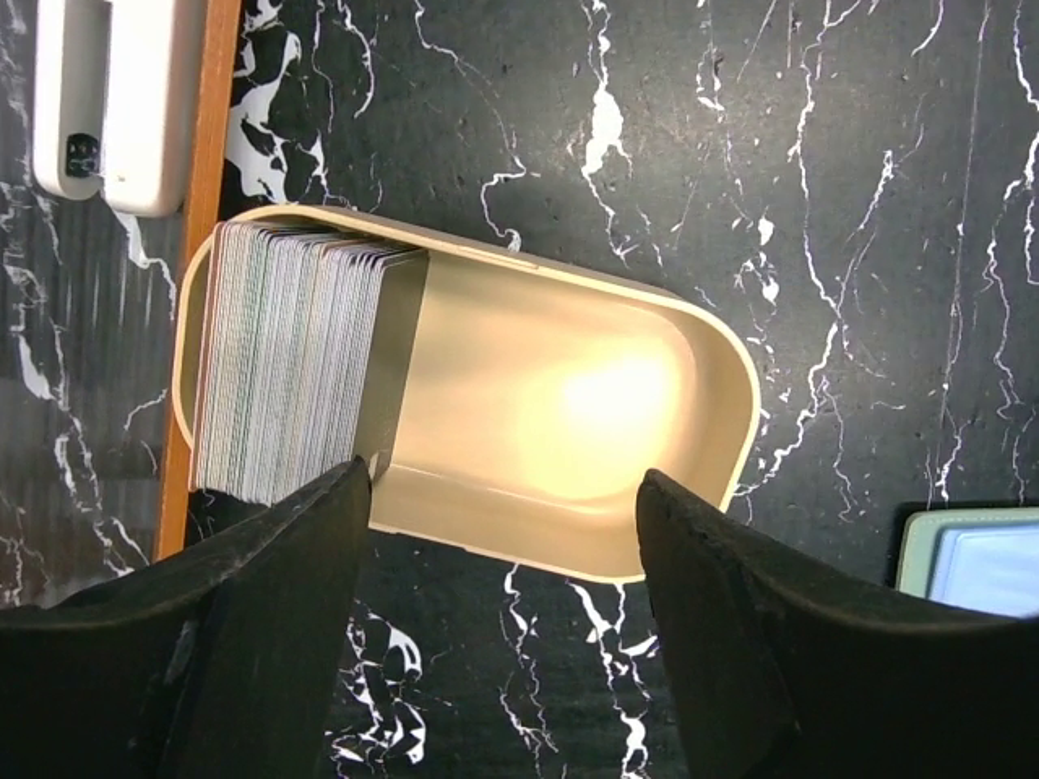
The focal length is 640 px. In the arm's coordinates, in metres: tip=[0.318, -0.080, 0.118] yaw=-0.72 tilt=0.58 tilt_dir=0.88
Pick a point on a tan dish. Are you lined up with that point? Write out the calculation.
Tan dish: at (560, 380)
Where the gripper would land: (511, 369)
Offset right in the picture ≈ 0.018 m
Offset up in the picture ≈ -0.004 m
Picture right, in the arm's axes = (cos(yaw), sin(yaw)) = (cos(-0.72), sin(-0.72)) = (0.752, -0.659)
Picture up, in the arm's axes = (-sin(yaw), cos(yaw)) = (0.659, 0.752)
Move = offset right · picture right + offset up · picture up = 0.018 · (0.752, -0.659) + (-0.004) · (0.659, 0.752) = (0.011, -0.015) m
Target = tip + move = (0.318, -0.080) + (0.011, -0.015) = (0.329, -0.095) m
Length of the move = √(0.011² + (-0.015)²) = 0.019 m
Lined up (within 0.02 m)? 0.019 < 0.02, so yes
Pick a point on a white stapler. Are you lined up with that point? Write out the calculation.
White stapler: at (117, 60)
Where the gripper would land: (511, 369)
Offset right in the picture ≈ -0.121 m
Offset up in the picture ≈ 0.104 m
Picture right, in the arm's axes = (cos(yaw), sin(yaw)) = (cos(-0.72), sin(-0.72)) = (0.752, -0.659)
Picture up, in the arm's axes = (-sin(yaw), cos(yaw)) = (0.659, 0.752)
Move = offset right · picture right + offset up · picture up = -0.121 · (0.752, -0.659) + 0.104 · (0.659, 0.752) = (-0.022, 0.158) m
Target = tip + move = (0.318, -0.080) + (-0.022, 0.158) = (0.296, 0.078) m
Length of the move = √((-0.022)² + 0.158²) = 0.160 m
Lined up (within 0.02 m)? 0.160 ≥ 0.02, so no
